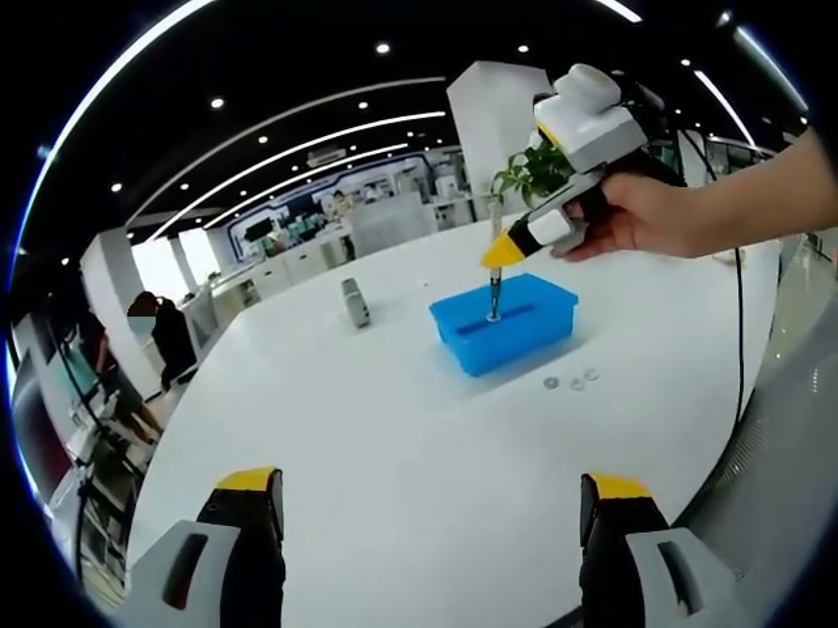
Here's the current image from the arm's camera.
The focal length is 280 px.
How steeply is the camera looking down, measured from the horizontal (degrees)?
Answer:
about 25°
